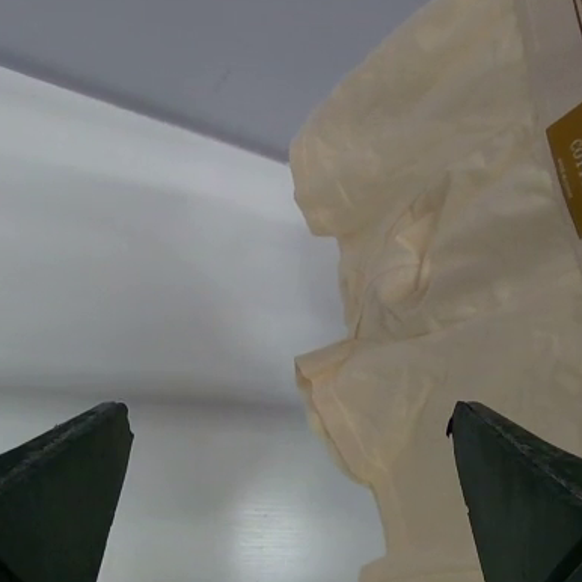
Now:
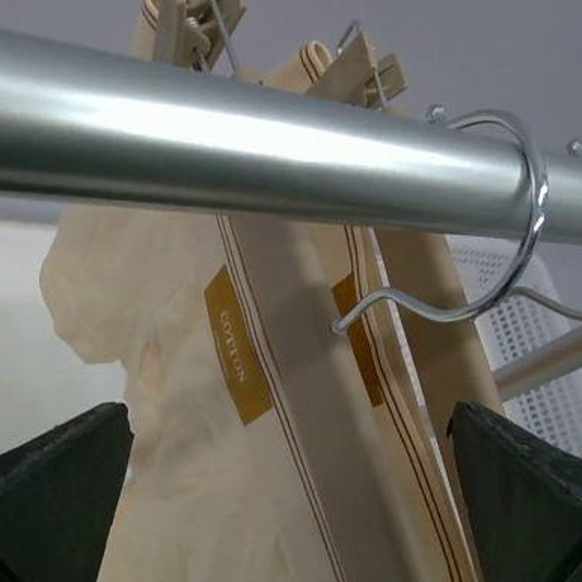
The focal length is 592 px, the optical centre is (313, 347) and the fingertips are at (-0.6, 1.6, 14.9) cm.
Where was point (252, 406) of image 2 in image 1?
out of view
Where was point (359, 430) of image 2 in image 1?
out of view
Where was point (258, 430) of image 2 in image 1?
out of view
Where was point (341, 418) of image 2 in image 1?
out of view
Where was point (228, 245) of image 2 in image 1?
out of view
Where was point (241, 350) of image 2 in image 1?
out of view
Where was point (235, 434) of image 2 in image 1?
[556, 253]
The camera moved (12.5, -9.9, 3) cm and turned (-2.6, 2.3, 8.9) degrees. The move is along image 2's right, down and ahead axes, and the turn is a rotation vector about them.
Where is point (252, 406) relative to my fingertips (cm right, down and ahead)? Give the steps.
In image 1: out of view, so can't triangulate
Estimated depth ≈ 20.9 cm
Right of the camera = (x - centre x) × depth / focal length = (252 - 313) × 20.9 / 592 = -2.2 cm
Down from the camera = (y - centre y) × depth / focal length = (406 - 347) × 20.9 / 592 = 2.1 cm
Offset = (right, down, depth) - fingertips = (-2.2, 2.1, 20.9) - (-0.6, 1.6, 14.9) = (-1.6, 0.5, 6.0) cm
Is that point where the fingertips would close? no
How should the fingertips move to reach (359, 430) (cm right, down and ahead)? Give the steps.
In image 1: out of view, so can't triangulate
Estimated depth ≈ 16.6 cm
Right of the camera = (x - centre x) × depth / focal length = (359 - 313) × 16.6 / 592 = 1.3 cm
Down from the camera = (y - centre y) × depth / focal length = (430 - 347) × 16.6 / 592 = 2.3 cm
Offset = (right, down, depth) - fingertips = (1.3, 2.3, 16.6) - (-0.6, 1.6, 14.9) = (1.9, 0.7, 1.7) cm
Is that point where the fingertips would close? maybe
